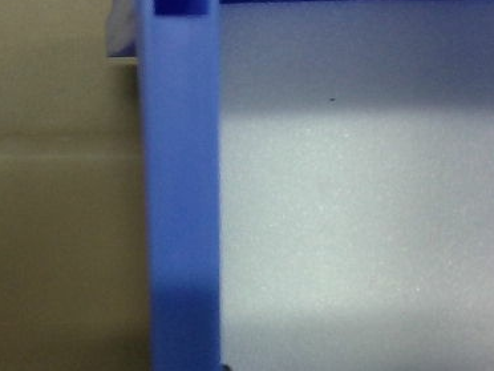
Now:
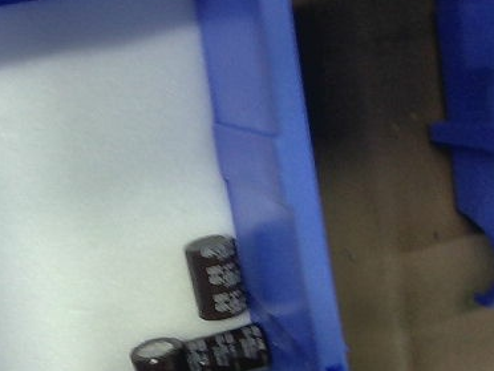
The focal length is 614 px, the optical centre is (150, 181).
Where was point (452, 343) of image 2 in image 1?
out of view
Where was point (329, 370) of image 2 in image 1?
out of view
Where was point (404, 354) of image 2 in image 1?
out of view
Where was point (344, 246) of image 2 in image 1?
out of view
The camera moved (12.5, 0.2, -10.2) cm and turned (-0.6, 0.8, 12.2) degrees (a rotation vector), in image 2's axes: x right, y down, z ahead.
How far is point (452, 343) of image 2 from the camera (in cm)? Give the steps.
Match in image 1: out of view, so can't triangulate
Depth ≈ 42.3 cm
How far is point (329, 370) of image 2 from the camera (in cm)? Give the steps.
Match in image 1: out of view, so can't triangulate
Depth ≈ 26.7 cm
